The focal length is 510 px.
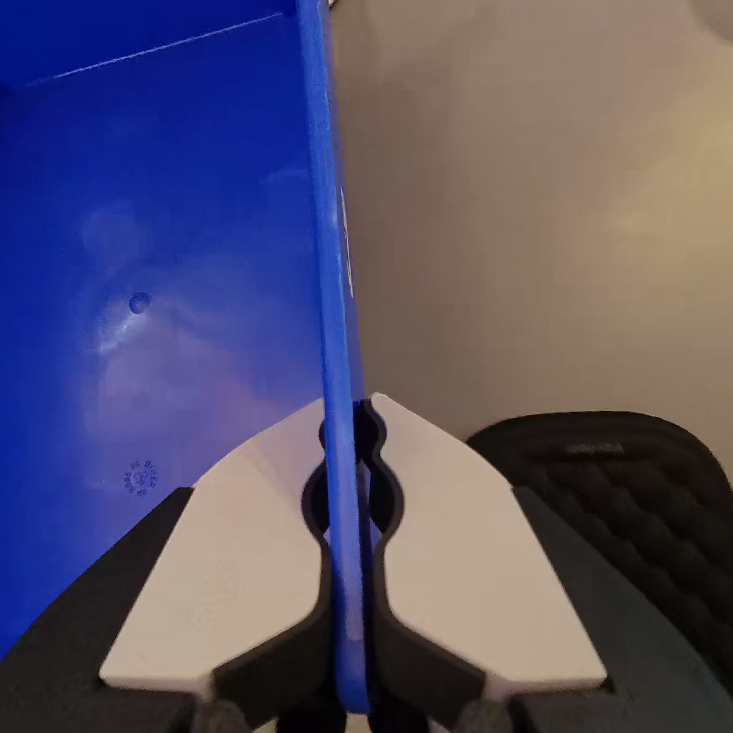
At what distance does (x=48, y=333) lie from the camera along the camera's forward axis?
21.6 centimetres

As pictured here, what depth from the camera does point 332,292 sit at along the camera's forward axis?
0.334ft

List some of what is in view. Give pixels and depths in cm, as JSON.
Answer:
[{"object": "blue box", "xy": [75, 233], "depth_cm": 23.0}]

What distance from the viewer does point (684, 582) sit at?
19.5 cm

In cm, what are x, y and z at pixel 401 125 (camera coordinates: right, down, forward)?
(1.6, -11.4, 27.5)

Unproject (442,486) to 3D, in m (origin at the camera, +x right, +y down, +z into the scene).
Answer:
(0.014, 0.023, 0.092)

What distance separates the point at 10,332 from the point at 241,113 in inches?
5.37

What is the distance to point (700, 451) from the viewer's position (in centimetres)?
21.2

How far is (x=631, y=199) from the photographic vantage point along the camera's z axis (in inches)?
10.39

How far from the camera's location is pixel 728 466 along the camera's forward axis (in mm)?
228

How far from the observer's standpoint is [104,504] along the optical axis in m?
0.19

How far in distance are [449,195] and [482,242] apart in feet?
0.09

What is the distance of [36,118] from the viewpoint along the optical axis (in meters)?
0.26
